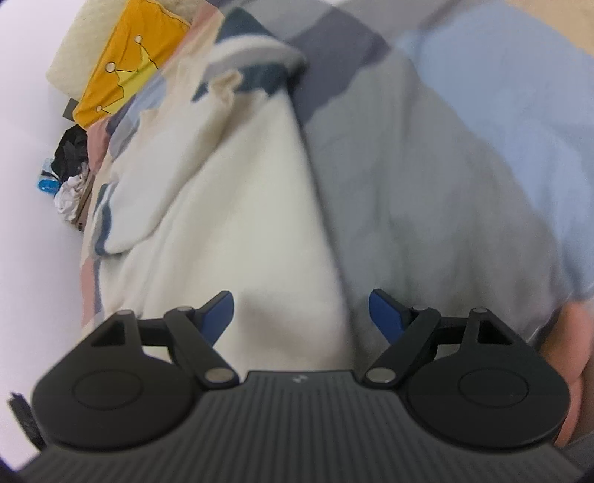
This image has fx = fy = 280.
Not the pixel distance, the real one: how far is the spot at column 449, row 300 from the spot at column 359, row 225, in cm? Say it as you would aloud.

Eight centimetres

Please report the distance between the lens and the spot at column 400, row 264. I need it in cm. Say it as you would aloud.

Sixteen centimetres

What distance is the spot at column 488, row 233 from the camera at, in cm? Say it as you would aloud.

Thirteen centimetres

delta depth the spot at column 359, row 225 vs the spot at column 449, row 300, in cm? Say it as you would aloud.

Five centimetres

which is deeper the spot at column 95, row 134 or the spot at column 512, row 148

The spot at column 95, row 134

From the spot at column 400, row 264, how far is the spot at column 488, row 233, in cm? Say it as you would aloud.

Six centimetres

